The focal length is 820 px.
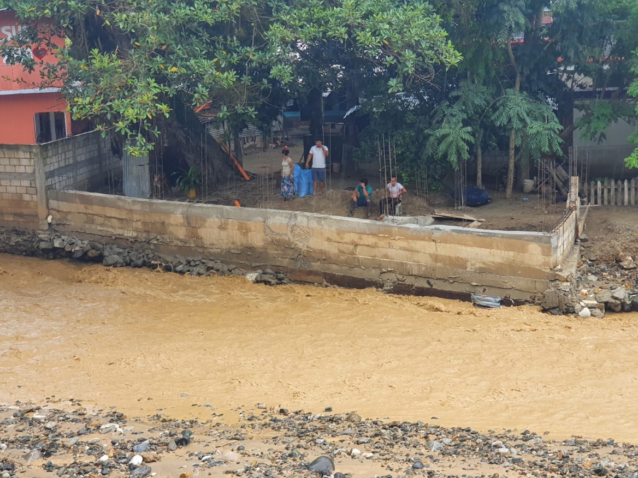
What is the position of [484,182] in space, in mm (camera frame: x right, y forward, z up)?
(3799, 18834, 1296)

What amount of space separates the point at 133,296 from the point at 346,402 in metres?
6.58

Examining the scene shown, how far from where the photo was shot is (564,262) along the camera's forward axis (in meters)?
14.3

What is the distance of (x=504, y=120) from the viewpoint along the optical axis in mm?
16526

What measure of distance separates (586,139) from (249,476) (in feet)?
42.7

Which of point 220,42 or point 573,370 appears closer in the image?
point 573,370

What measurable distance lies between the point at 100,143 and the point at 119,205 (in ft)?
10.8

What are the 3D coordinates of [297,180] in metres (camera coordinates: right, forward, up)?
(-0.47, 18.11, 1.29)

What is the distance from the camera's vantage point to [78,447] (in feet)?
27.8

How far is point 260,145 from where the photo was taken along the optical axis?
934 inches

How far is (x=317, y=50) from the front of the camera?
18.4 meters

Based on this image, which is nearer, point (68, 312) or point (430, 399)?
point (430, 399)

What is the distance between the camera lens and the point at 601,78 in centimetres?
1791

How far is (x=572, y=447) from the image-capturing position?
817cm

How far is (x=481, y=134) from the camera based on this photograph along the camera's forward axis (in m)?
17.2

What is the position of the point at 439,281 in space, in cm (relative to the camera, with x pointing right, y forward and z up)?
(213, 1447, -75)

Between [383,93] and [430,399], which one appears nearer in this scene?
[430,399]

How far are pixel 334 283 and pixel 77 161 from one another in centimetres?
741

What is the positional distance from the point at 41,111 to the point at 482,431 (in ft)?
51.8

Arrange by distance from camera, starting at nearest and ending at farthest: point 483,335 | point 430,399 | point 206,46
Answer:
point 430,399 < point 483,335 < point 206,46

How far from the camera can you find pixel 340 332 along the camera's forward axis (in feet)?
43.3

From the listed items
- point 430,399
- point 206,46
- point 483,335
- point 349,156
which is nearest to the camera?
point 430,399

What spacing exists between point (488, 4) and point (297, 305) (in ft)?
23.8
